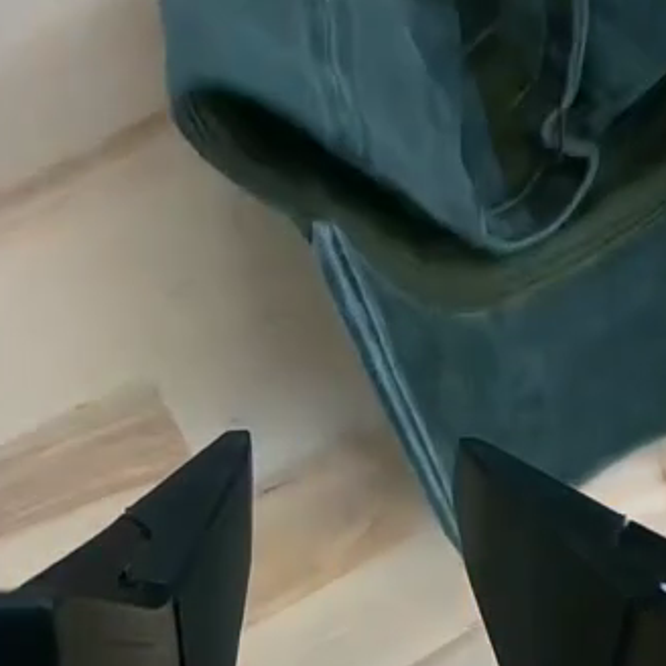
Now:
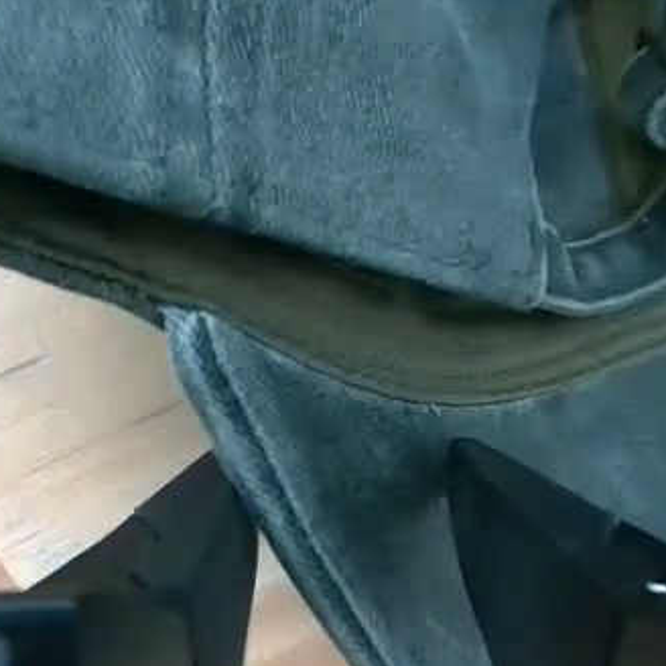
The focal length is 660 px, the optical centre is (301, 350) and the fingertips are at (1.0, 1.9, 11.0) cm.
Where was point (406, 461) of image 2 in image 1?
[426, 343]
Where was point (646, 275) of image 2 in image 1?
[536, 227]
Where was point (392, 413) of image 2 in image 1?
[417, 309]
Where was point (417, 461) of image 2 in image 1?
[427, 341]
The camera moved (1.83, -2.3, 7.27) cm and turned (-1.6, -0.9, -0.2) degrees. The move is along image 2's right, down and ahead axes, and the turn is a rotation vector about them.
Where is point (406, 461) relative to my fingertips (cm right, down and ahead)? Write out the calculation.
Same point in image 1: (426, 343)
Lens distortion: small
With the camera's turn undone = (426, 343) rotated by (1.6, 0.9, 0.2) degrees = (437, 325)
Shift in y = 325 - 461 = -136 px
Pixels from centre = 325 - 350 = -25 px
Depth = (focal length · move down - pixels from centre · move ahead) / shift = (660 · (-2.3) - (-25) · 7.27) / (-136) = (-1518 - (-181.75)) / (-136) = -1336.25 / (-136) = 9.8 cm
Right of the camera = (x - centre x) · depth / focal length = (406 - 301) · 9.8 / 660 = 1.6 cm
Down from the camera = (y - centre y) · depth / focal length = (461 - 350) · 9.8 / 660 = 1.6 cm
From the fingertips = (right, down, depth) - fingertips = (1.6, 1.6, 9.8) - (1.0, 1.9, 11.0) = (0.6, -0.3, -1.2) cm
Between the fingers? yes
